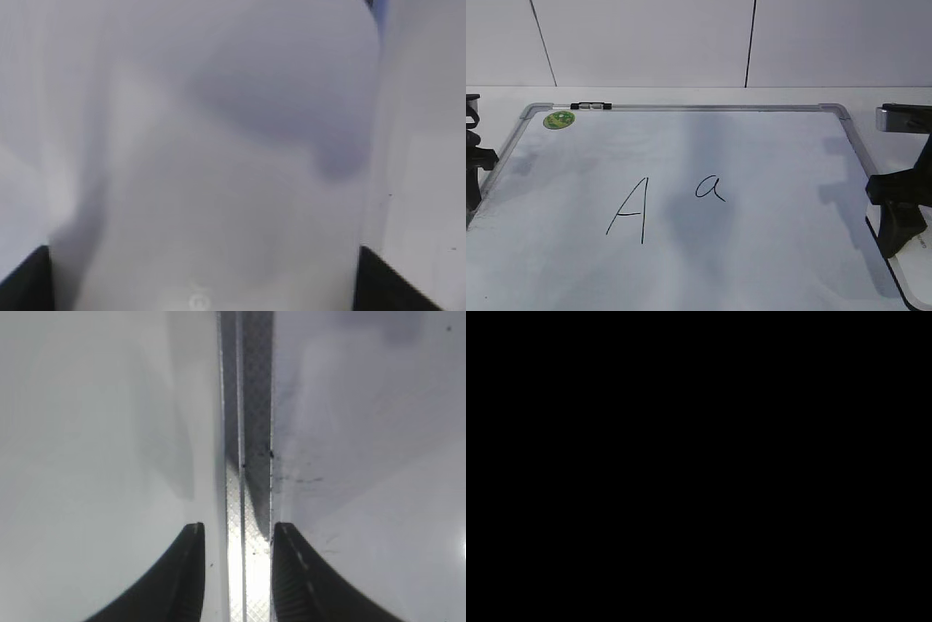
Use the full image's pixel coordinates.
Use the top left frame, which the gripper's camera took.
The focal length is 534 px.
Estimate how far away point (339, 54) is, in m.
0.093
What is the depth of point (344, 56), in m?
0.094
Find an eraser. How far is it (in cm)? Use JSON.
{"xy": [225, 164], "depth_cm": 9.8}
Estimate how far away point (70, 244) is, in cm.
10.4
